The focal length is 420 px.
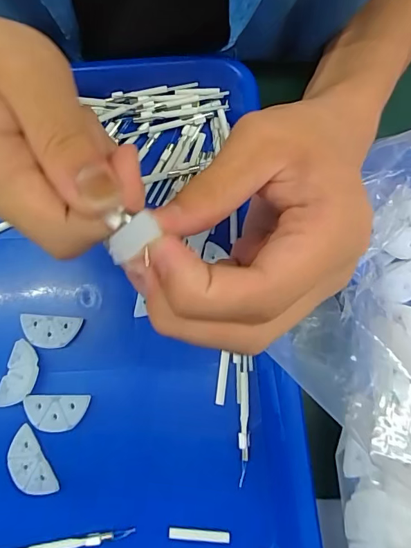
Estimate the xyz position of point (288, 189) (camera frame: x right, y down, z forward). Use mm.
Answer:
(32, -34, 165)

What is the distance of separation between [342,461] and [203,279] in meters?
0.16

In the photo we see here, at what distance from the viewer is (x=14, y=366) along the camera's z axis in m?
0.26

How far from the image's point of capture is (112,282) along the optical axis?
0.944ft

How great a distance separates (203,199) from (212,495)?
19.1cm

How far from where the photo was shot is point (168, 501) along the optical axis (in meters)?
0.27

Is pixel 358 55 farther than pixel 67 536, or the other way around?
pixel 67 536

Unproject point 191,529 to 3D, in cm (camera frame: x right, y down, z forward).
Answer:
(-1.0, 14.0, 26.8)

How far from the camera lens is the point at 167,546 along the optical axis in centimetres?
26.5

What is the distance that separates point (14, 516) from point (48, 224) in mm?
203

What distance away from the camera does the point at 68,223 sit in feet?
0.46

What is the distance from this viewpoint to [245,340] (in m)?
0.15

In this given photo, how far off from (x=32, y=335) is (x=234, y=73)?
22.4 centimetres

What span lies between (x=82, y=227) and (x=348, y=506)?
0.20 metres

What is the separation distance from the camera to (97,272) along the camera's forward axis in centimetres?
28.6

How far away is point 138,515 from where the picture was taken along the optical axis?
0.886ft

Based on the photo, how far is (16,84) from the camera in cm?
13.7

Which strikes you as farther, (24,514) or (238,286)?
(24,514)

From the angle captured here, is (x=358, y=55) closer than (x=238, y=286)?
No

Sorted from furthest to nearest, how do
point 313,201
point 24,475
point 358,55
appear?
point 24,475, point 358,55, point 313,201

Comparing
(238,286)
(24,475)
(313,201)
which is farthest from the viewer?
(24,475)

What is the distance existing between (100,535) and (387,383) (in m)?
0.18

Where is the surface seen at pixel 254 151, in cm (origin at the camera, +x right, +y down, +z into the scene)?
(1.8, -4.9, 15.9)
